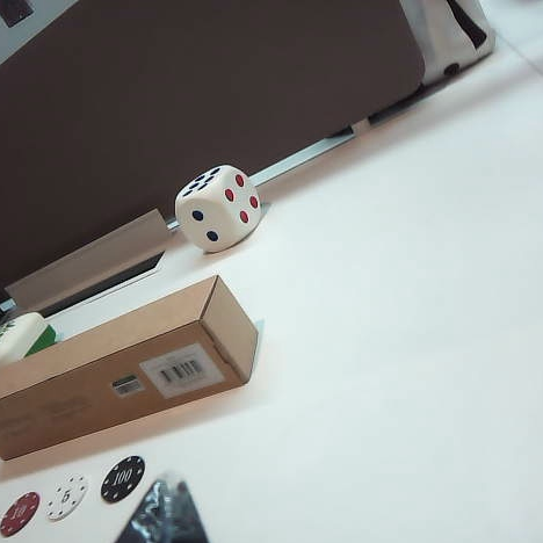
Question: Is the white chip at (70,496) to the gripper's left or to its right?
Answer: left

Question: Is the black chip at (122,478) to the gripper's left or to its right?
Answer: left

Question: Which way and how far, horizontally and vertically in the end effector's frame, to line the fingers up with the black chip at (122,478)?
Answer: 6.7 cm to the left / 25.2 cm down

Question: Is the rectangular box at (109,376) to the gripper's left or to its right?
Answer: left

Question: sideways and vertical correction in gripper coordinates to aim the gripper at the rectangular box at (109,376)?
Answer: 8.6 cm to the left / 21.5 cm down

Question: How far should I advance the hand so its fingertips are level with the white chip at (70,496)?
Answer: 20.0 cm

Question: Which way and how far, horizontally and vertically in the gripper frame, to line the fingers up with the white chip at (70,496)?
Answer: 11.2 cm to the left / 28.1 cm down

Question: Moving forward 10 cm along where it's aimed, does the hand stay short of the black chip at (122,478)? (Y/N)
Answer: Y

